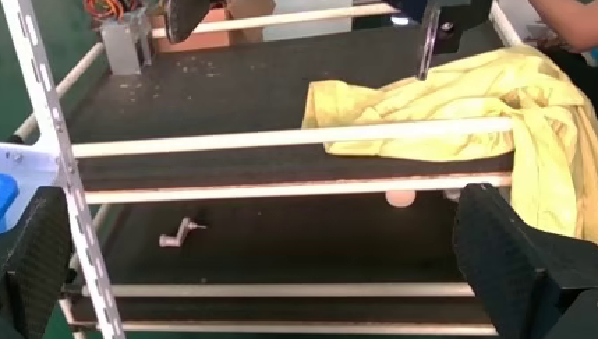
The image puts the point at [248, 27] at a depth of 5.9 feet.
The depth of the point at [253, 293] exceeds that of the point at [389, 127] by 0.9 feet.
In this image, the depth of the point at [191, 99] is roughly 4.8 feet.
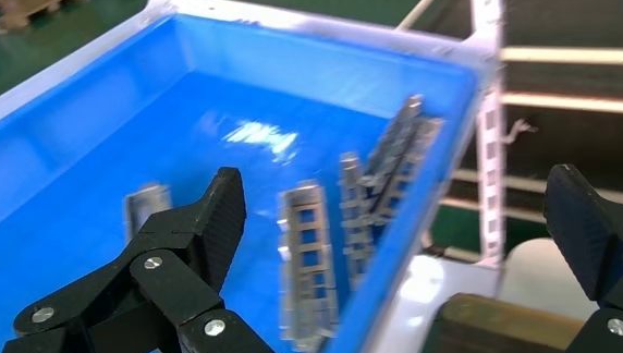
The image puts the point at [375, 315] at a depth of 0.8 feet.
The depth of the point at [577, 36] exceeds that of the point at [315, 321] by 2.4 feet.
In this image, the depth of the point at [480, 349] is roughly 1.8 feet.
